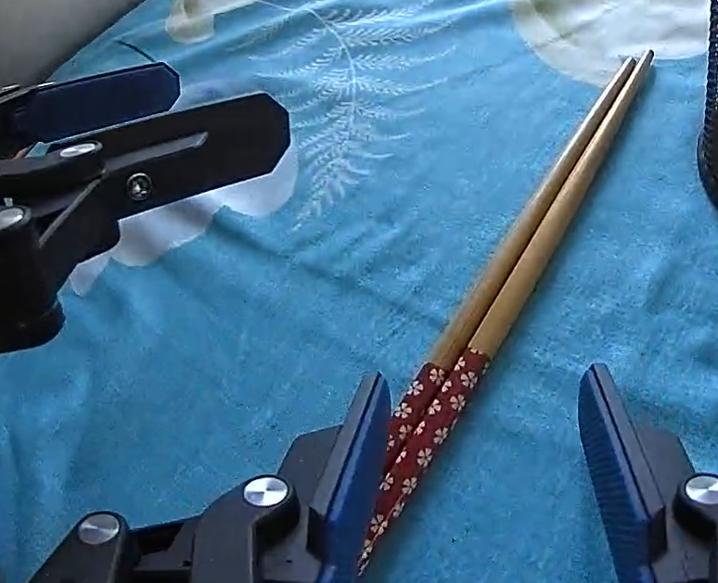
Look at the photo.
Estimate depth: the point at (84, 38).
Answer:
roughly 19.3 in
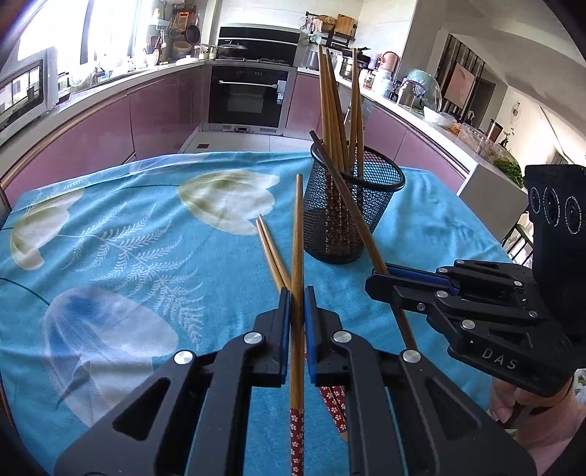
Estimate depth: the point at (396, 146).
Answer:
roughly 37.1 in
